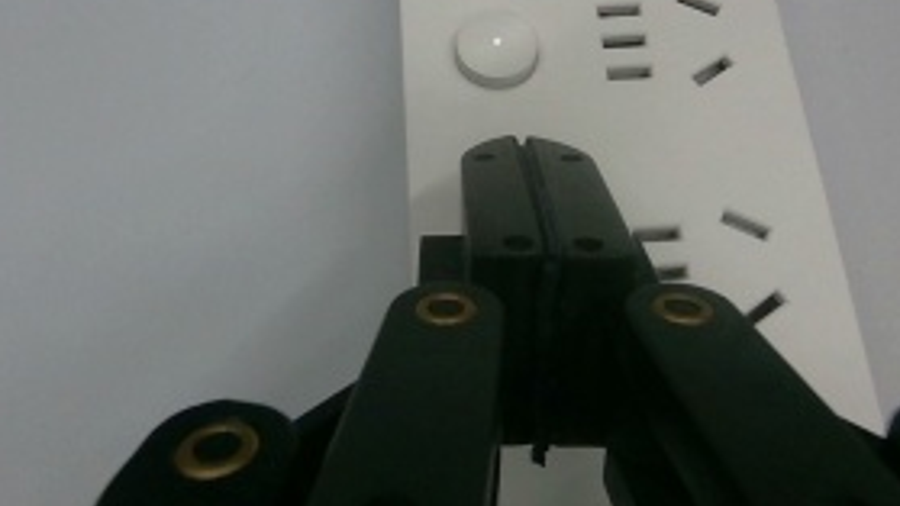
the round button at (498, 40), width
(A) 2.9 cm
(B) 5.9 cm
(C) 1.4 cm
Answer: (C) 1.4 cm
